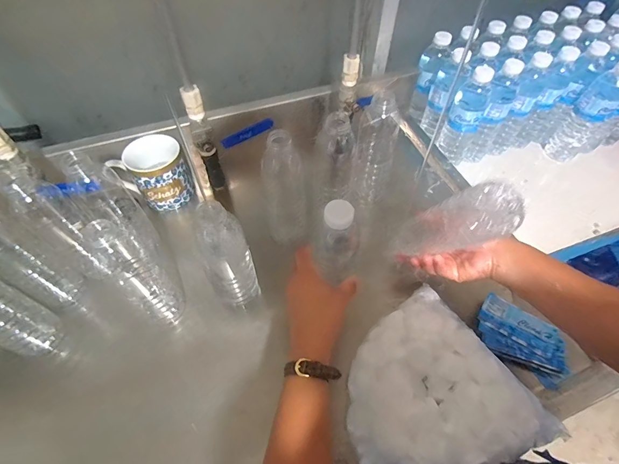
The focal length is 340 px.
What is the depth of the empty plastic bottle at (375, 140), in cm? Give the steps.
Edge pixels: (386, 90), (362, 207)
Real size ≈ 19.5 cm
Size in the image = sqrt((386 - 362)^2 + (207 - 90)^2) = 119 px
Distance from the camera = focal length * real size / size in the image = 340 * 19.5 / 119 = 55.7 cm
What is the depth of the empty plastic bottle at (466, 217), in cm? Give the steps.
Edge pixels: (390, 242), (524, 200)
Real size ≈ 17.8 cm
Size in the image = sqrt((524 - 390)^2 + (242 - 200)^2) = 140 px
Distance from the camera = focal length * real size / size in the image = 340 * 17.8 / 140 = 43.2 cm
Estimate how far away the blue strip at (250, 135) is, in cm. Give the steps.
Edge pixels: (221, 145), (273, 121)
Real size ≈ 8.7 cm
Size in the image = sqrt((273 - 221)^2 + (145 - 121)^2) = 57 px
Distance from the camera = focal length * real size / size in the image = 340 * 8.7 / 57 = 51.9 cm
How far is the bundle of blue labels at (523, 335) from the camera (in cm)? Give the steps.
Edge pixels: (478, 313), (570, 372)
Real size ≈ 15.2 cm
Size in the image = sqrt((570 - 478)^2 + (372 - 313)^2) = 109 px
Distance from the camera = focal length * real size / size in the image = 340 * 15.2 / 109 = 47.4 cm
